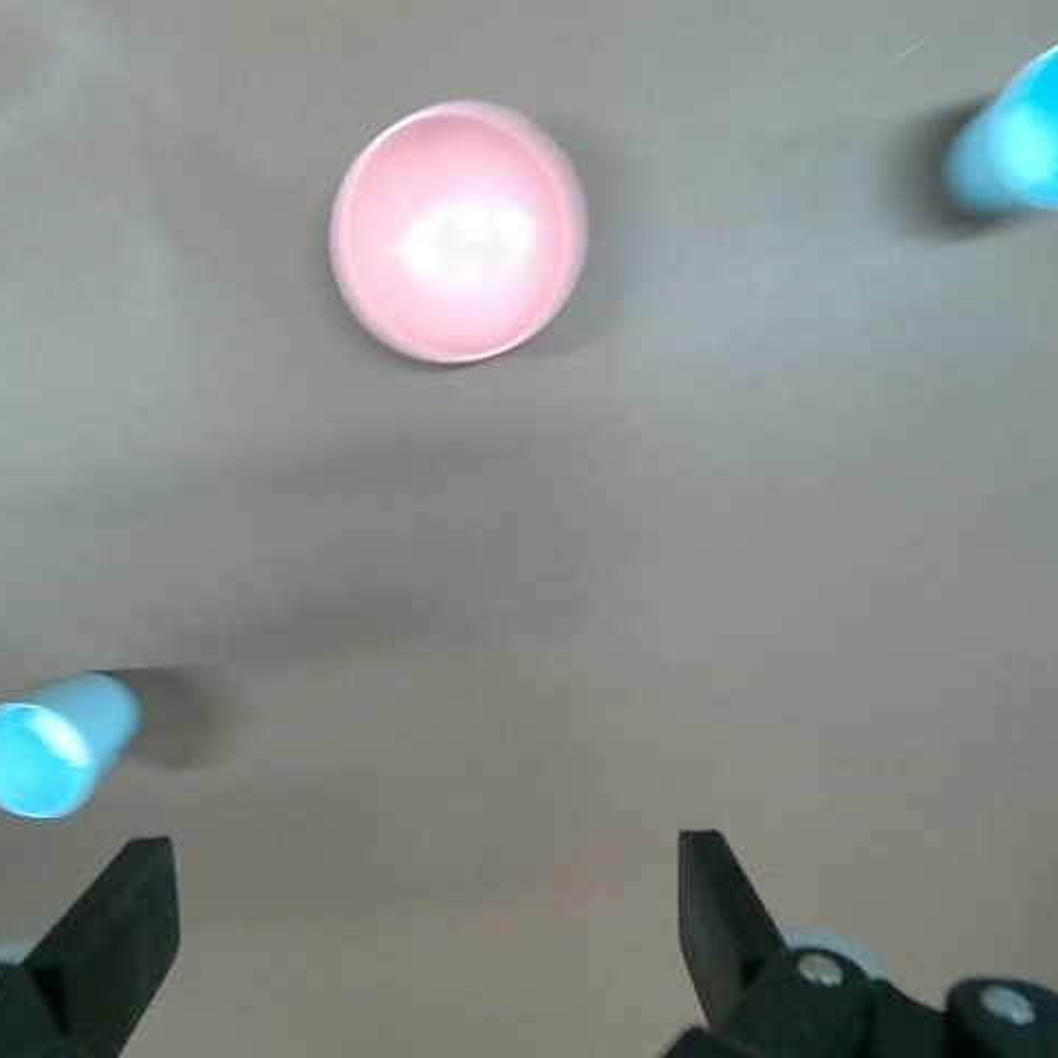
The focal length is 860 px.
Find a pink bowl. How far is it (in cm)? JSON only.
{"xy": [461, 210], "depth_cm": 50.0}
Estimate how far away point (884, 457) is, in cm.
51.9
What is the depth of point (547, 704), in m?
0.57
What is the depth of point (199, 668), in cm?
59.2
